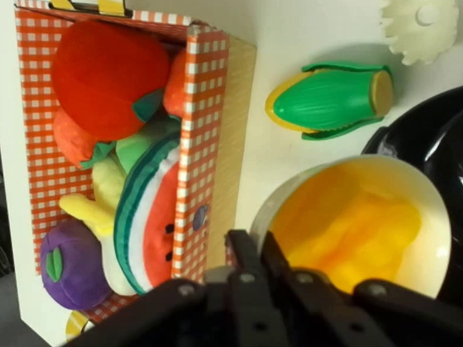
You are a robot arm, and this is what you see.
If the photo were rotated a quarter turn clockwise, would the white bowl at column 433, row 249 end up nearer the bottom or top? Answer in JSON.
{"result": "bottom"}

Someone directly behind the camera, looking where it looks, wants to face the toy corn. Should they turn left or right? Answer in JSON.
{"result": "right"}

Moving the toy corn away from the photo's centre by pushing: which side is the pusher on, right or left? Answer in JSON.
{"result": "left"}

